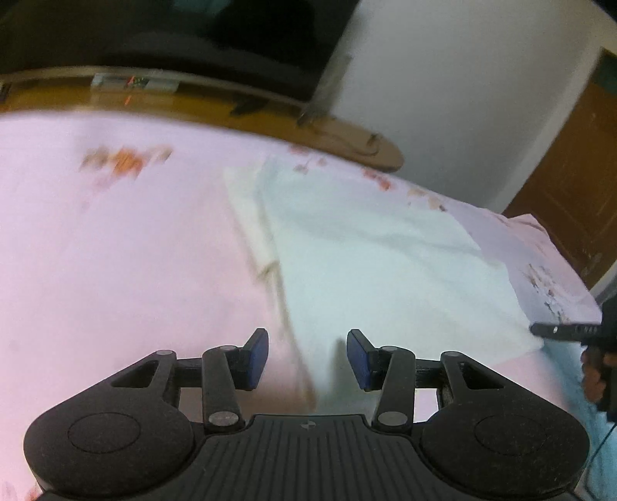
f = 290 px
Give me the range from the camera to point (296, 152). Give it in centimetres. Answer: 41.6
Give me the range from the camera to point (397, 92). Give it in centimetres. Answer: 103.6
Compute the depth of point (202, 155) in camera coordinates. Give it in centimetres. Answer: 30.1
Does point (138, 81) lie beyond 30 cm of the camera? Answer yes or no. Answer: Yes.
Does point (380, 337) fall at a range of less than 39 cm from the camera? Answer yes or no. Answer: Yes.
